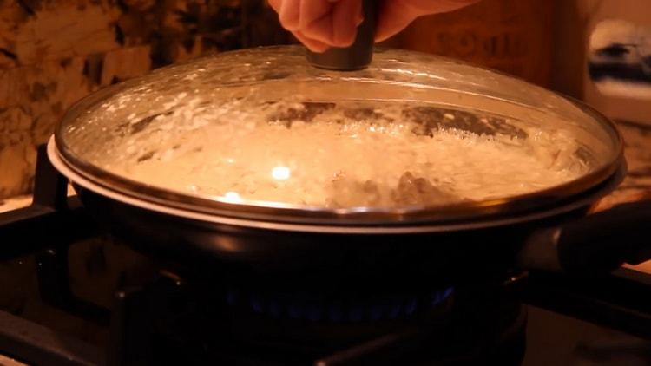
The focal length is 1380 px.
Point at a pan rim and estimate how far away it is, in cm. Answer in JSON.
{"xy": [333, 227], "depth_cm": 60.8}
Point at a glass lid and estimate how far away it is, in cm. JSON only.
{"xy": [338, 137], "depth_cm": 76.2}
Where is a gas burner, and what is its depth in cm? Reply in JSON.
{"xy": [337, 304], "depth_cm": 67.3}
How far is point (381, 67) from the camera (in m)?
0.806
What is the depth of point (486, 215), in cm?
61.9
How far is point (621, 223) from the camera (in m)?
0.613
